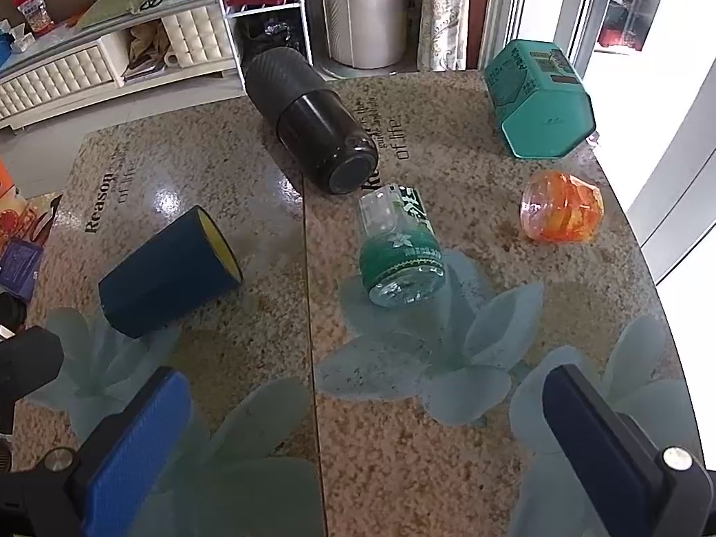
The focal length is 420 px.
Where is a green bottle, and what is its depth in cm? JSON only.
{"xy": [401, 265], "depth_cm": 29.0}
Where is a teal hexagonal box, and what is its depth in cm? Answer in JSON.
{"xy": [538, 97], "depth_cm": 34.6}
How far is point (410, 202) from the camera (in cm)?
32.8
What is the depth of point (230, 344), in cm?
32.8
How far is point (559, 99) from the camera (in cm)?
34.7
